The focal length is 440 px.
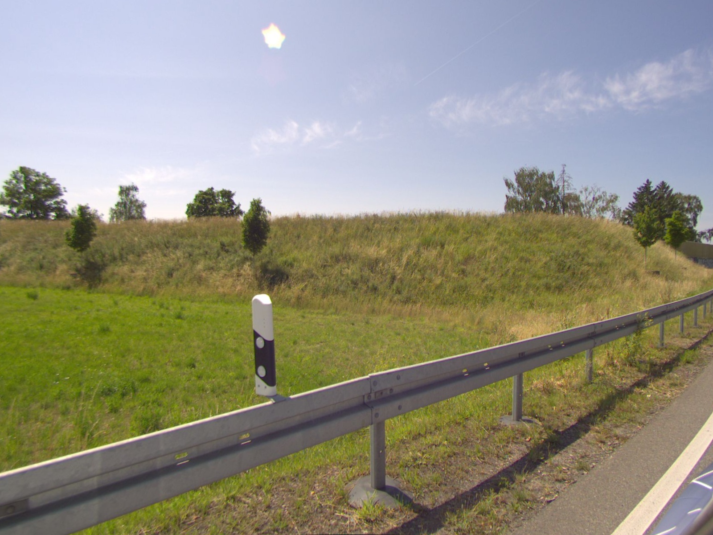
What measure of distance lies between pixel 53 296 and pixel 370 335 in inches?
945

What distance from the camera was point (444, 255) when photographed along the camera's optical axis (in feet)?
102

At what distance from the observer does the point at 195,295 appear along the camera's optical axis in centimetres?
3050

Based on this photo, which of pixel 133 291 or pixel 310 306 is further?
pixel 133 291

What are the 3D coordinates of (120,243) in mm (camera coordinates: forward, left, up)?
(39081, 20952, 2056)

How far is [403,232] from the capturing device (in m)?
34.2

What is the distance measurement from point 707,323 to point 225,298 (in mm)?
25541

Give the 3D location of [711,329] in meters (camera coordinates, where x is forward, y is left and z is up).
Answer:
(10.68, -8.48, -1.42)

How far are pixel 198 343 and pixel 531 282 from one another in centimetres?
2127

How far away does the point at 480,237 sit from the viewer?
3327 cm

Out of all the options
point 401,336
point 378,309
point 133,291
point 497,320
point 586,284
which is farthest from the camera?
point 133,291

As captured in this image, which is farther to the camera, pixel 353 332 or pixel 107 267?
pixel 107 267

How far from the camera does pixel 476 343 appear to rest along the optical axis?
1785 centimetres

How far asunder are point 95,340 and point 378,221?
23684 millimetres

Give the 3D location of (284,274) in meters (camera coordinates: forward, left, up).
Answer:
(31.36, 5.08, -0.47)

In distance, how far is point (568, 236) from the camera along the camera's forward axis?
34985mm

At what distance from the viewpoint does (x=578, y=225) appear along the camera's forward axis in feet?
120

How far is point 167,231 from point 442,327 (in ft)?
95.6

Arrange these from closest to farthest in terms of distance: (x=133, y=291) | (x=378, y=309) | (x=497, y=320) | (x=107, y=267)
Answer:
(x=497, y=320)
(x=378, y=309)
(x=133, y=291)
(x=107, y=267)

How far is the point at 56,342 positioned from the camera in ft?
52.6

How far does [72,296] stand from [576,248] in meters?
36.9

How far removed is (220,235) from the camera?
3839 cm

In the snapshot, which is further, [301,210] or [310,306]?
[301,210]
